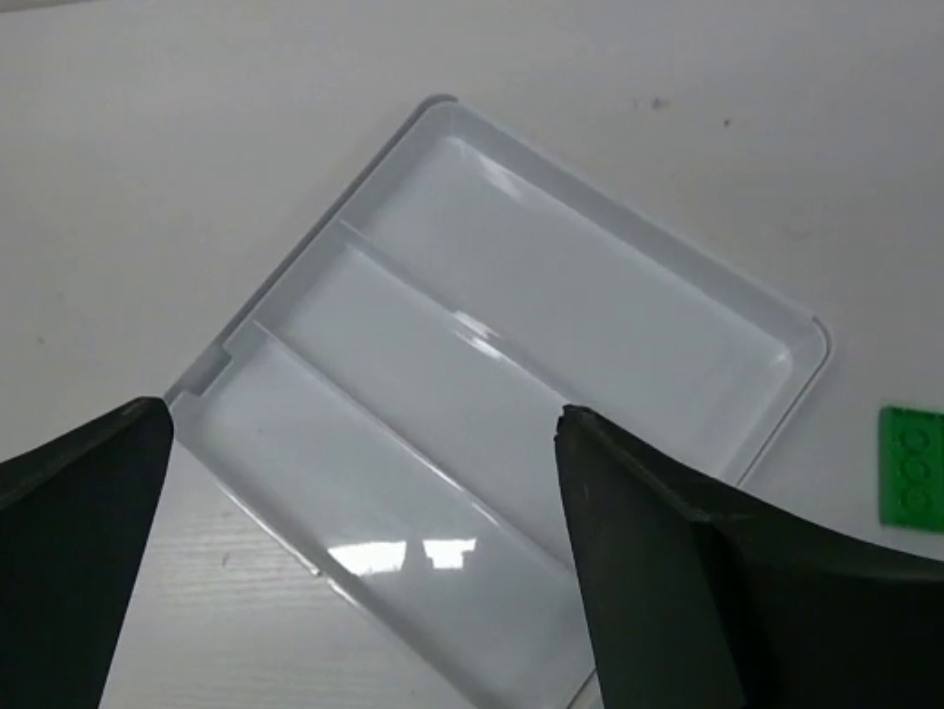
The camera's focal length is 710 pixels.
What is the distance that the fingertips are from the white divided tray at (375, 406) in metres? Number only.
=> 0.275
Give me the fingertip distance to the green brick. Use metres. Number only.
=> 0.376
